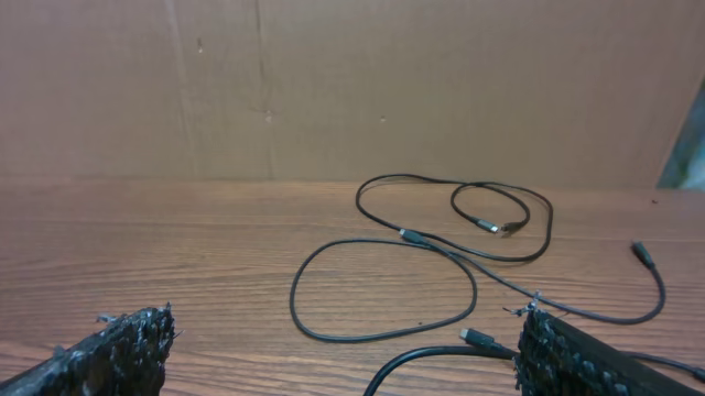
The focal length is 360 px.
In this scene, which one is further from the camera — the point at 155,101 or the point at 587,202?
the point at 155,101

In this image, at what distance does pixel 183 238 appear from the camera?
475 mm

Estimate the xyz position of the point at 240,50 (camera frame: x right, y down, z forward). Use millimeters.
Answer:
(-172, -231, 562)

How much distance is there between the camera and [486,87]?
1.838 ft

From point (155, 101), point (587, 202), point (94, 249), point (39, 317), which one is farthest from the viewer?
point (155, 101)

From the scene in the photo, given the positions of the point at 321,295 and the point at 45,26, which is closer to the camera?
the point at 321,295

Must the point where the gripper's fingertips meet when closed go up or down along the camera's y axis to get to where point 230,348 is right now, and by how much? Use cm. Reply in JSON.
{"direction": "down", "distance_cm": 9.9}

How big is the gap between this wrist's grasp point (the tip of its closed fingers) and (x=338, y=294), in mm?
287

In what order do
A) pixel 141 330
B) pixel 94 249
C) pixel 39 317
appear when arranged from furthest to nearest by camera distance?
pixel 94 249, pixel 39 317, pixel 141 330

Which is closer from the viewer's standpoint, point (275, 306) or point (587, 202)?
point (275, 306)

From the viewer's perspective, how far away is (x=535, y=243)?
1.488 feet

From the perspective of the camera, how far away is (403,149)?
0.612 meters

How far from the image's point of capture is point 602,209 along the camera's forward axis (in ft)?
1.756

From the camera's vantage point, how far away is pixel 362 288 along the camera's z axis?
38.1 cm

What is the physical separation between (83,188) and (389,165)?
0.536m

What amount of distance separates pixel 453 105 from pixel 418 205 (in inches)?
6.83

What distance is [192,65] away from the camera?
577 mm

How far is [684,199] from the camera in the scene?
1.848 ft

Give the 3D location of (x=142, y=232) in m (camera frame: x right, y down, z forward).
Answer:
(-0.284, 0.050, 0.487)

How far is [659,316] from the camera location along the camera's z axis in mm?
341

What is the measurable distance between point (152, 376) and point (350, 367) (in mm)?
234

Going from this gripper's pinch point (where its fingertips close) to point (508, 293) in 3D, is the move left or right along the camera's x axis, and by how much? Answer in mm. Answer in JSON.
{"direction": "right", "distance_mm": 166}

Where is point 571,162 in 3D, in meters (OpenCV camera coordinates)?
(0.375, -0.057, 0.599)

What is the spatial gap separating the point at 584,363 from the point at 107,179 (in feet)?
2.508

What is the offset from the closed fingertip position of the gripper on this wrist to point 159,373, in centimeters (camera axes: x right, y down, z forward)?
(-4.8, 1.0, -0.5)

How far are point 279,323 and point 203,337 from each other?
6.8 cm

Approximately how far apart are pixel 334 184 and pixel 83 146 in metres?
0.468
